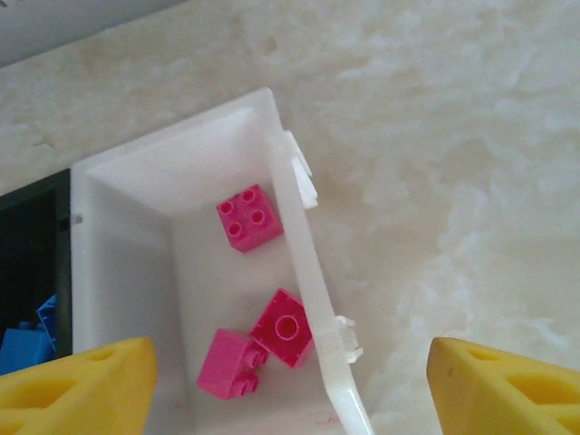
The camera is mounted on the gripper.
- What's the forward offset of the blue lego near (45, 312) from the fingertips along the tool axis? [cm]
- It's 10.2 cm.
- How far do I shift left or right to line up with the blue lego near (45, 312)? [cm]
- 15.0 cm to the left, approximately.
- Give the depth of the blue block near (27, 348) relative to the camera. [cm]
- Around 22.6 cm.
- From the wrist camera, does the blue block near (27, 348) show up left or right of the gripper?
- Going by the photo, left.
